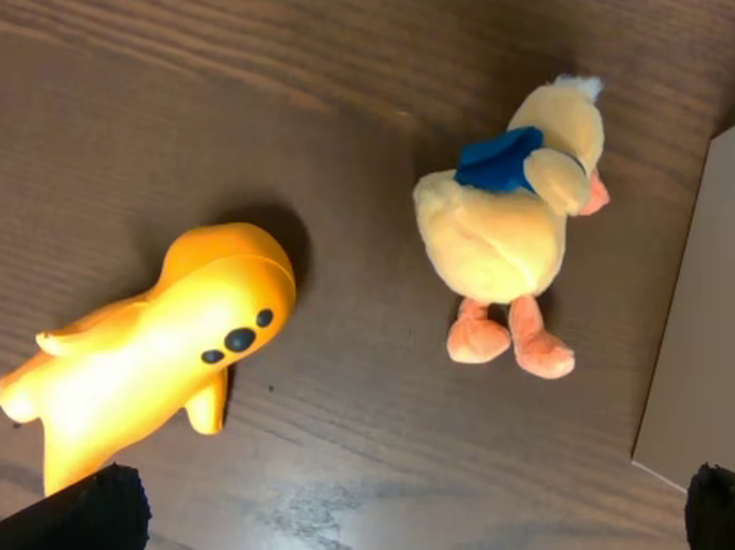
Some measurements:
Q1. Judging by the camera view, is the yellow plush duck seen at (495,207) within 8cm of the gripper's fingertips, straight-line?
[A] Yes
[B] No
A1. [B] No

Q2. If the orange toy is your reference, is the yellow plush duck up or down in this image?
[A] down
[B] up
A2. [B] up

Q3. Which lateral direction increases the gripper's distance from the orange toy?
[A] right
[B] left
A3. [A] right

Q4. Is advancing the gripper 11cm too little to take its fingertips up to the orange toy?
[A] Yes
[B] No
A4. [A] Yes

